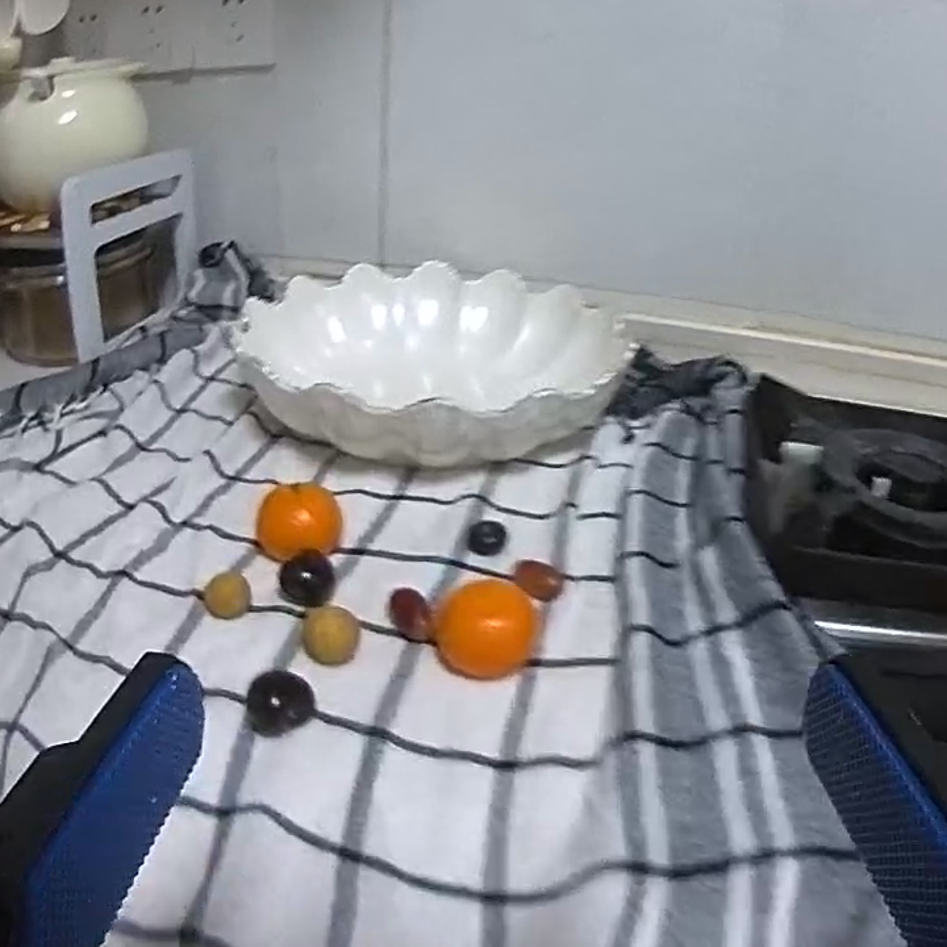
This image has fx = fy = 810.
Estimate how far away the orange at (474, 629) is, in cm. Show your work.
True size ~ 4.5 cm
Edge pixels: (434, 629), (535, 629)
Size in the image = 535 - 434 = 101 px
Distance = focal length * true size / size in the image = 810 * 4.5 / 101 = 36.1 cm
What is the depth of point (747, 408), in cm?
51.2
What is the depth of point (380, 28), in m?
0.644
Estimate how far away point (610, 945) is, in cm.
22.9
